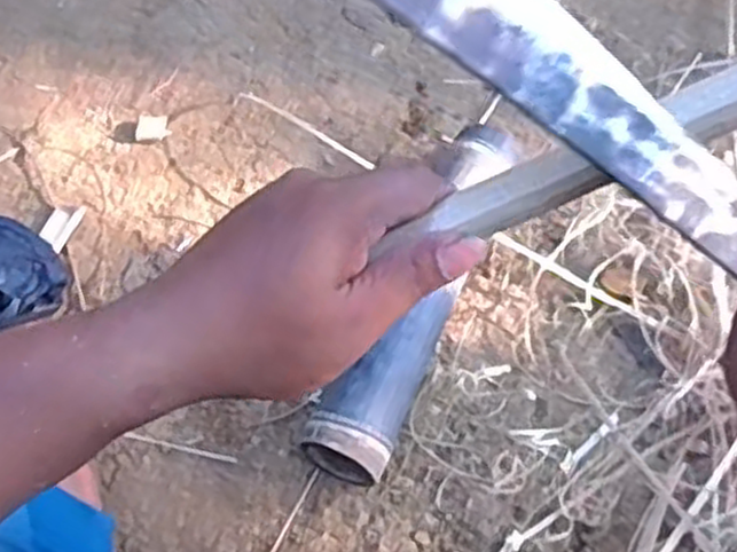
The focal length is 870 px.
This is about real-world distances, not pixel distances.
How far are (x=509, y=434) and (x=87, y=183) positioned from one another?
25.76 inches

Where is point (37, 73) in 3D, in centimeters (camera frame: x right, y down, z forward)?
(-50.0, -30.6, 128.9)

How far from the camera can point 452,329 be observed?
3.521ft

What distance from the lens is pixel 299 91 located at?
127.2 cm

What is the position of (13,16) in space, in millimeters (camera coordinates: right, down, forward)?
(-570, -417, 1362)

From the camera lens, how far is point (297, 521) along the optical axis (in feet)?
3.13

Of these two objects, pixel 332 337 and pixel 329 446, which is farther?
pixel 329 446

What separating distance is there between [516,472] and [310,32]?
74.5 centimetres

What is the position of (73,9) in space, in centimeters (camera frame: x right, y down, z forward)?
(-47.5, -43.0, 137.0)

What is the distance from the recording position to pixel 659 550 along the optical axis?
0.91 m

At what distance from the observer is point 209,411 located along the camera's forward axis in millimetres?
1006

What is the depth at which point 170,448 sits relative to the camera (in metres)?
0.99

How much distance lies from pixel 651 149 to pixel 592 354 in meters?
0.79

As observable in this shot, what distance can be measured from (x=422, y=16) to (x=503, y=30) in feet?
0.10

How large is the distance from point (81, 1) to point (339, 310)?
1238 mm

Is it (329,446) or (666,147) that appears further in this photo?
(329,446)

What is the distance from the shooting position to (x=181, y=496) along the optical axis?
965 millimetres

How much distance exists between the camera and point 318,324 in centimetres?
32.2

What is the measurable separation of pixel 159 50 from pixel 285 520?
2.449 ft

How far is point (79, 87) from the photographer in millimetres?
1280
